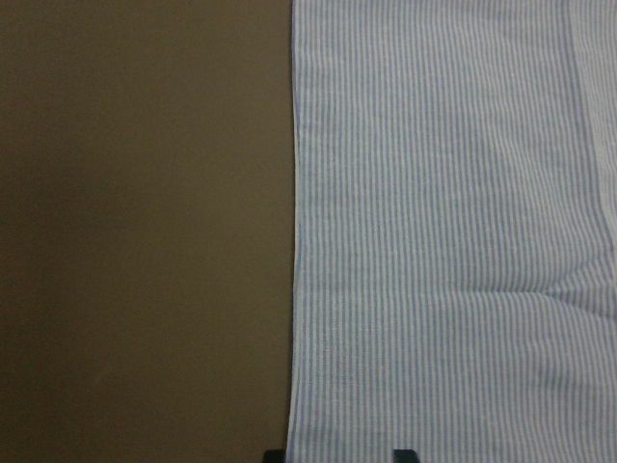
distance camera to pixel x=54, y=180 (millimeters):
174
pixel x=482, y=259 → pixel x=337, y=75 length (millimeters):
99
direct distance pixel x=323, y=385–pixel x=54, y=180 (millimeters):
129
front-most of pixel x=337, y=75, pixel x=254, y=364:
pixel x=254, y=364
pixel x=327, y=164 camera distance (millimeters):
186
